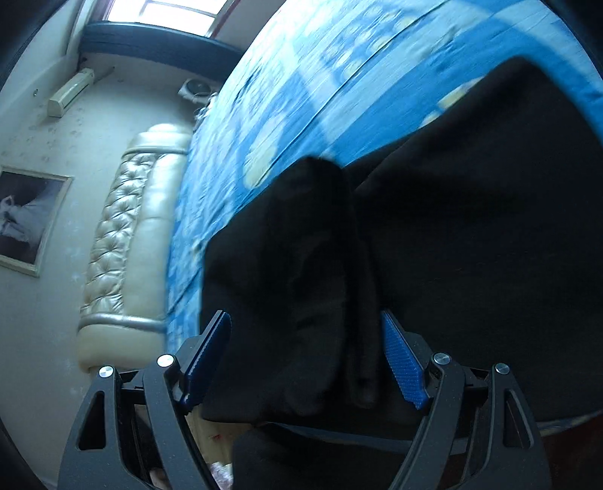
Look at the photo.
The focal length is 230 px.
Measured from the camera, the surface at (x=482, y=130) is 7.1 cm away.
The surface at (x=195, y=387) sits 6.7 cm from the camera.
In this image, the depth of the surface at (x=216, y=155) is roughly 66.2 cm.
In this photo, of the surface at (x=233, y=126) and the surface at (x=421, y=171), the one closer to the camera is the surface at (x=421, y=171).
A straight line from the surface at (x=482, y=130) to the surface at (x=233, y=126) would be 65.3 cm long.
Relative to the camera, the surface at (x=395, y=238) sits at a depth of 11.9 cm.
